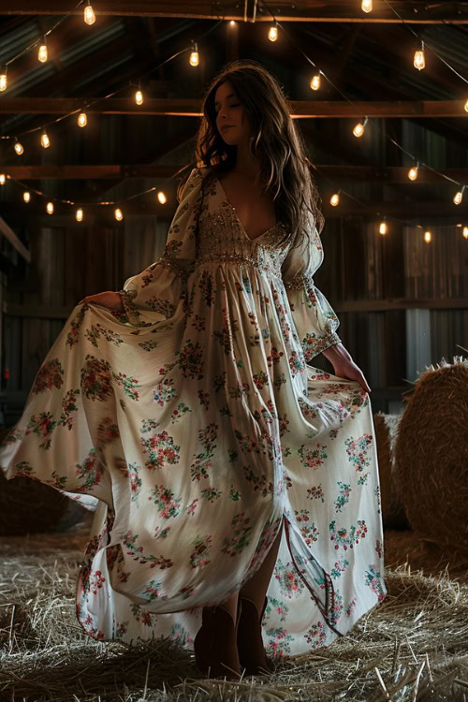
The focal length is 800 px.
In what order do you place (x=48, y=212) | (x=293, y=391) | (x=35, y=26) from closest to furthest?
(x=293, y=391)
(x=35, y=26)
(x=48, y=212)

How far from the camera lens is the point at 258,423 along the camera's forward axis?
1.85 metres

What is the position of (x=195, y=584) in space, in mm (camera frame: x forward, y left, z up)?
(1721, 84, -503)

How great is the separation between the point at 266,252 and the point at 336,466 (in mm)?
594

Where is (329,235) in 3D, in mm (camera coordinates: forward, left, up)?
(8375, -995, 1211)

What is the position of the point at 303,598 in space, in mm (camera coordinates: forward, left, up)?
(2244, -196, -695)

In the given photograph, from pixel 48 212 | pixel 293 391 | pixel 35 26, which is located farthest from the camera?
pixel 48 212

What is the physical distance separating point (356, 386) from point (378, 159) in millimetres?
6718

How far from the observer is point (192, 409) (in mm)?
1947

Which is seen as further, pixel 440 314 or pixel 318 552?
pixel 440 314

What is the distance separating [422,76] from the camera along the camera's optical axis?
6922 millimetres

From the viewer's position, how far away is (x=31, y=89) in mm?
6844

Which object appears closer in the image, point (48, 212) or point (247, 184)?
point (247, 184)

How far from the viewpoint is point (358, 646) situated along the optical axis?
218cm

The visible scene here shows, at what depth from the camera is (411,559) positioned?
11.9 feet

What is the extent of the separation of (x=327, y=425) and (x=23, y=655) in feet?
3.28

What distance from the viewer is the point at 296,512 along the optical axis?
6.74 feet

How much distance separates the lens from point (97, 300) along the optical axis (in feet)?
6.65

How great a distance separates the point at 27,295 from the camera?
26.5 feet

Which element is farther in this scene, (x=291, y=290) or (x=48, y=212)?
(x=48, y=212)

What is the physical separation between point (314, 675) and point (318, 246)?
115 cm

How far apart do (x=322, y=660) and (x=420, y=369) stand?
20.6 ft

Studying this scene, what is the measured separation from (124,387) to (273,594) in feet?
2.49
